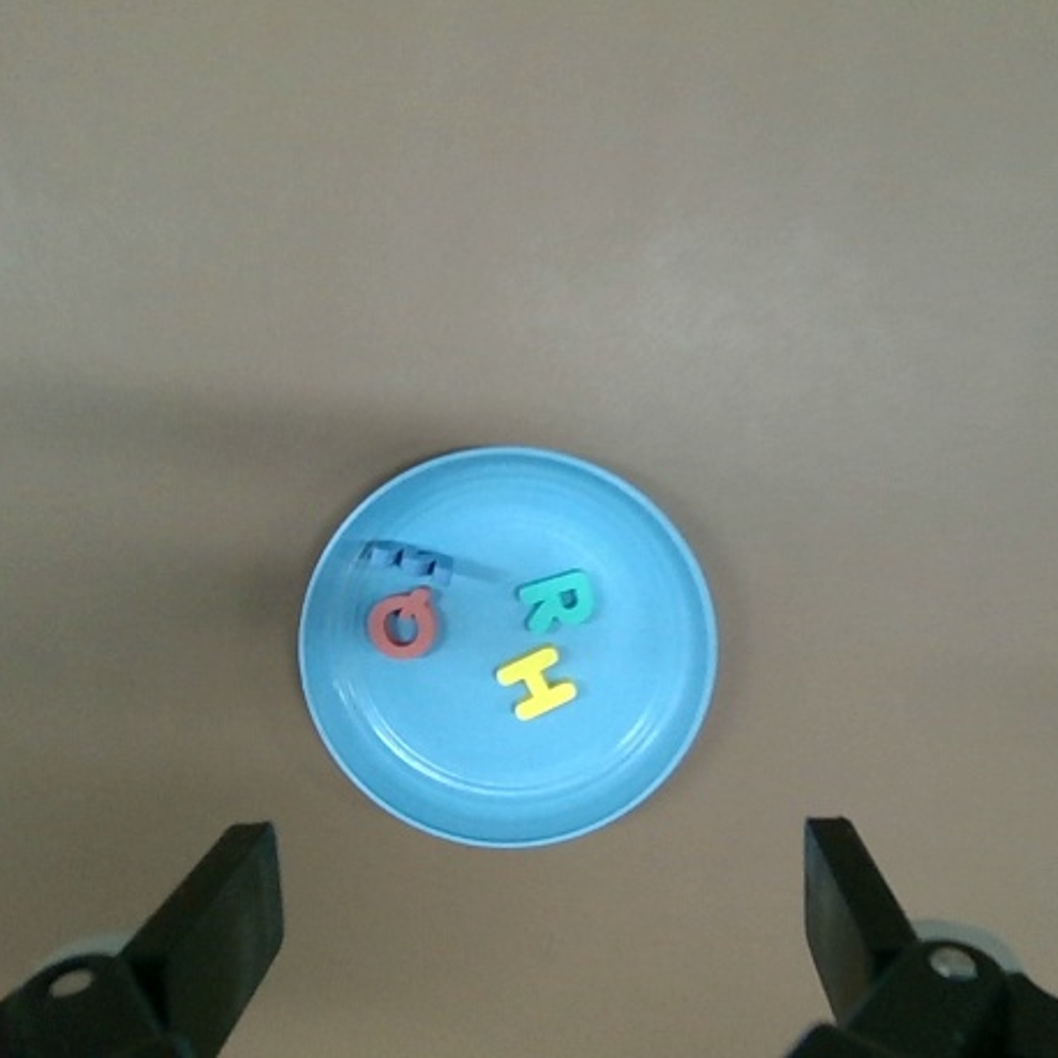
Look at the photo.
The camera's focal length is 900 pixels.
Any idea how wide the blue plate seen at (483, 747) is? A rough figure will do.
It measures about 20 cm.
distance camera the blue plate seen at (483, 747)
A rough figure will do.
I'd say 45 cm.
